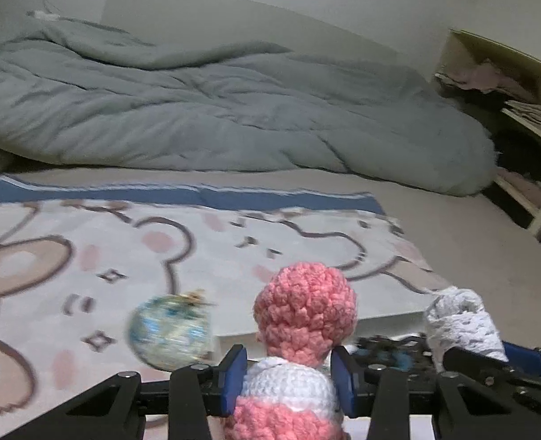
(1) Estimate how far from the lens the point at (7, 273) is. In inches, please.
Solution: ~13.8 inches
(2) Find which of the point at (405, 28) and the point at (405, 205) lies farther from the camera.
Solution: the point at (405, 28)
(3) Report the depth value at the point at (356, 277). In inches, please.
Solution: ~20.6 inches
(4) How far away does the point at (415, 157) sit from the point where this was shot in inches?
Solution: ~37.7 inches
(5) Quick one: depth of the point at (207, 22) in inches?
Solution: ~39.7 inches
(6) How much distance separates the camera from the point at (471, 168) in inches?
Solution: ~40.2 inches
